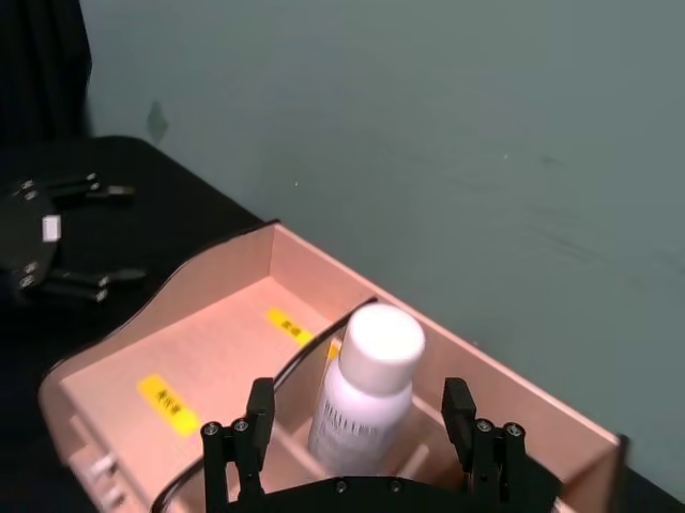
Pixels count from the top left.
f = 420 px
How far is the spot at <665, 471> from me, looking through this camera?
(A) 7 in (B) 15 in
B
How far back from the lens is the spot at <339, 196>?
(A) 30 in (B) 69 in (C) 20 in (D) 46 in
C
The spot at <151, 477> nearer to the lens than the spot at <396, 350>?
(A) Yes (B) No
B
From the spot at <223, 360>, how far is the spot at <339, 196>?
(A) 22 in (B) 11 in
B
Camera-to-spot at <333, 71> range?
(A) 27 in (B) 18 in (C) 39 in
B
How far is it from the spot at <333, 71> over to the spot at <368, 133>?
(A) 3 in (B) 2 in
A
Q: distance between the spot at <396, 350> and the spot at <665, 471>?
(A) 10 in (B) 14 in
B
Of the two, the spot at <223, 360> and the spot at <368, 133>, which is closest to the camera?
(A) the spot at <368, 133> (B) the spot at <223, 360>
B
